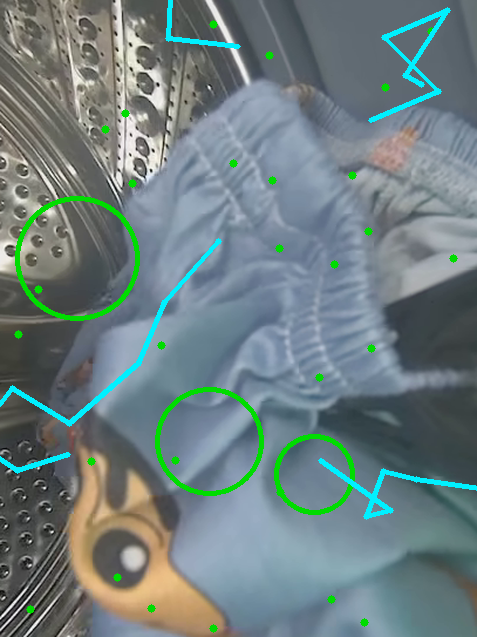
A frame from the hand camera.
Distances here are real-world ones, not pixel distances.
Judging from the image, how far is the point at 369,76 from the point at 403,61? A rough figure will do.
Roughly 1 centimetre

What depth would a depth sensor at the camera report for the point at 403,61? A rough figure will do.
Roughly 16 centimetres

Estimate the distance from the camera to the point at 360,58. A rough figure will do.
Roughly 17 centimetres

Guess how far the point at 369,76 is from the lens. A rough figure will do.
Roughly 17 centimetres

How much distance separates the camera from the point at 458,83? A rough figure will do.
Roughly 16 centimetres

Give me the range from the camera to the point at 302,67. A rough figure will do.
Roughly 18 centimetres

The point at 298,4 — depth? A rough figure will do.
Roughly 17 centimetres

